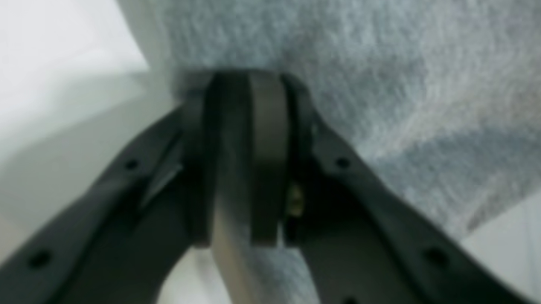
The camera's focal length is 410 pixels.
Depth estimate for the spot at pixel (416,124), please.
Options: 13.3 cm | 19.7 cm
Answer:
13.3 cm
Out of the spot at pixel (85,59) and the spot at pixel (114,233), which one is the farther away?
Options: the spot at pixel (114,233) | the spot at pixel (85,59)
Answer:
the spot at pixel (85,59)
Do you think the spot at pixel (464,183) or the spot at pixel (200,8) is closer to the camera?
Options: the spot at pixel (464,183) | the spot at pixel (200,8)
Answer:
the spot at pixel (200,8)
Quick sanity check: the spot at pixel (244,19) more than 8 cm out from the camera?
Options: No | Yes
Answer:
Yes
The spot at pixel (39,132) is how far from the camera?
Options: 9.6 cm | 6.4 cm
Answer:
9.6 cm
distance the spot at pixel (39,132) and the spot at pixel (244,19)
Options: 5.9 cm | 3.0 cm
Answer:
5.9 cm
